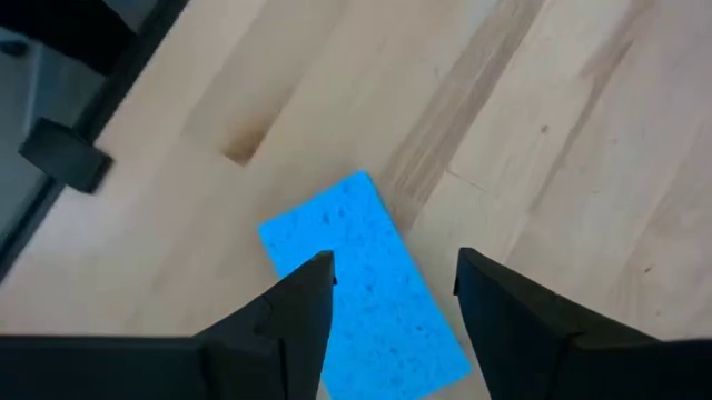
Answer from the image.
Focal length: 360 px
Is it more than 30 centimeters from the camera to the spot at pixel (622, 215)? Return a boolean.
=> false
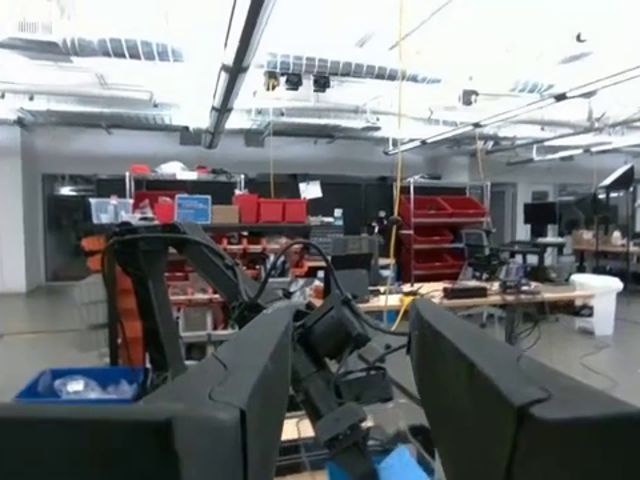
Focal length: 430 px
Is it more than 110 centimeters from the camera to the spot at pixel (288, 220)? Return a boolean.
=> true
